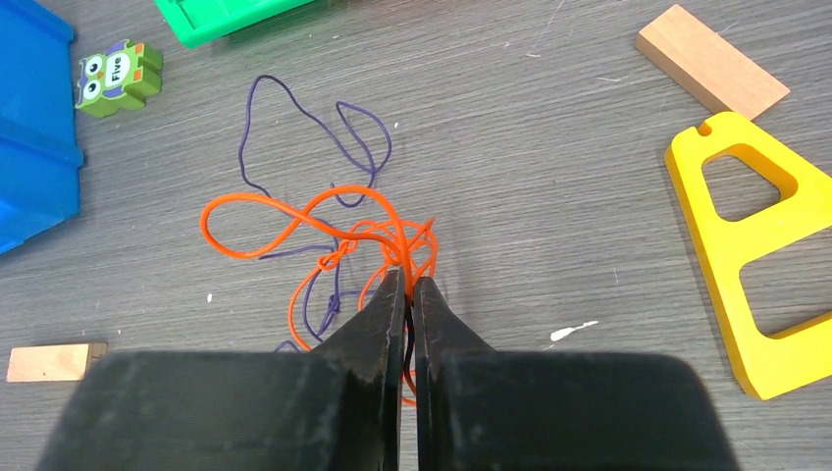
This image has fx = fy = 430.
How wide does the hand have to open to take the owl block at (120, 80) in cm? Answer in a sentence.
Measured across, the owl block at (120, 80) comes to 7.1 cm.
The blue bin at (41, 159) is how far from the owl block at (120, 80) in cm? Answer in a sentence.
The straight-line distance between the owl block at (120, 80) and the blue bin at (41, 159) is 8.4 cm.
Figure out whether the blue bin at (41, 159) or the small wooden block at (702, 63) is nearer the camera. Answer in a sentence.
Between the small wooden block at (702, 63) and the blue bin at (41, 159), the one closer to the camera is the small wooden block.
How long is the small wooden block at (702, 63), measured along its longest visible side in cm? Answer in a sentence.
Taking its longest dimension, the small wooden block at (702, 63) measures about 7.4 cm.
